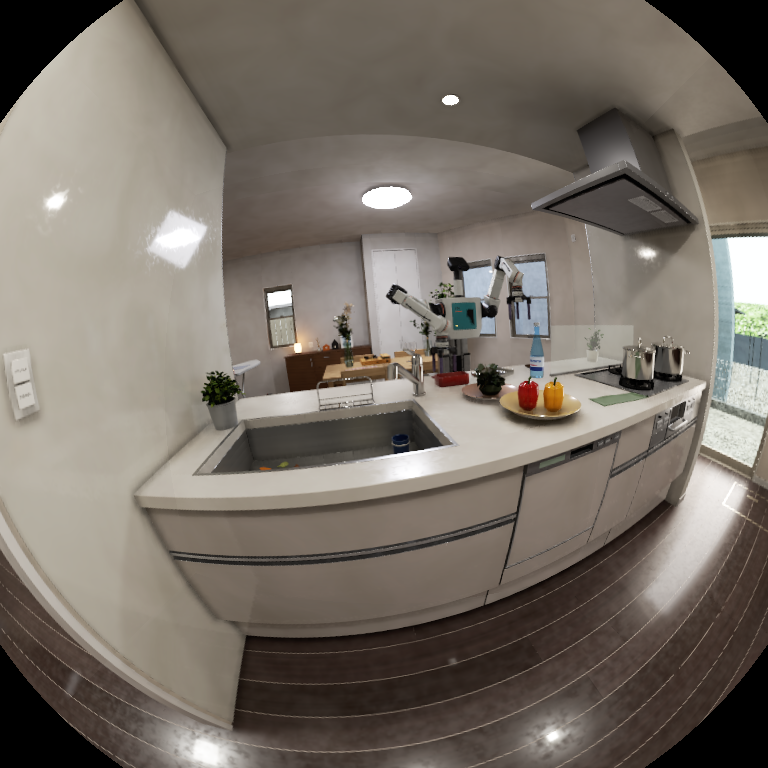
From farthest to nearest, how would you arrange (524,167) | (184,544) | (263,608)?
(524,167) > (263,608) > (184,544)

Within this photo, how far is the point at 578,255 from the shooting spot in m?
2.67

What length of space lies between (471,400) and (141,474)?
1162mm

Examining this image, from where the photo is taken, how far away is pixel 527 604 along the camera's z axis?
84.2 cm

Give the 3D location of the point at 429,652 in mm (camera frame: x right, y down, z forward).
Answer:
(176, 1038, 715)

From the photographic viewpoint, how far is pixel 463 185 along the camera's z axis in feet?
7.97

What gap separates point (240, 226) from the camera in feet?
9.39

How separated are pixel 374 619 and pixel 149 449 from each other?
38.50 inches

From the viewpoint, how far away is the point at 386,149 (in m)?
1.73

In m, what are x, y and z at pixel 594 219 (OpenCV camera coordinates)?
(1.213, -0.948, 1.089)

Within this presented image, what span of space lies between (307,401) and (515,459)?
0.95 m

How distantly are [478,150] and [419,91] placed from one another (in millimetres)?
1176

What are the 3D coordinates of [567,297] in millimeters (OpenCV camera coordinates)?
(2414, -1138, 3010)

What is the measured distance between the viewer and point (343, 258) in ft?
14.84

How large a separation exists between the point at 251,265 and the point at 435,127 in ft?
13.54

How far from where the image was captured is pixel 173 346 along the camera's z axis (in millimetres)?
802

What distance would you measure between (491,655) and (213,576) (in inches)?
40.51

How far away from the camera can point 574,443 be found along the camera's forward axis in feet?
2.13

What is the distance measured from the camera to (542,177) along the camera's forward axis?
200.4cm

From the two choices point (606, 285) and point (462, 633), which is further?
point (606, 285)

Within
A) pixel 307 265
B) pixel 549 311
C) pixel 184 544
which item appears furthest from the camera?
pixel 307 265

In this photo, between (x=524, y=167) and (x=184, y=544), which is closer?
(x=184, y=544)

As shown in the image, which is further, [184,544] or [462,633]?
[462,633]
